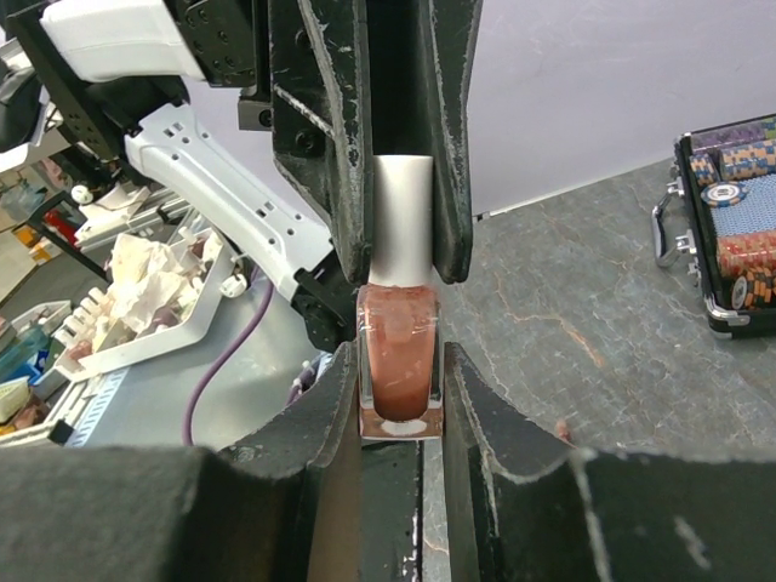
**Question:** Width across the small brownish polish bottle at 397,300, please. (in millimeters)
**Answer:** 18

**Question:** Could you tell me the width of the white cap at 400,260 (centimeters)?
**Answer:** 1.3

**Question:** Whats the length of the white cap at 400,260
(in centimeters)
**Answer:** 2.9

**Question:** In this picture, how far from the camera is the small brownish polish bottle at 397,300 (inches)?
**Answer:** 4.7

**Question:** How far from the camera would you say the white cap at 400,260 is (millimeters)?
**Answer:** 119

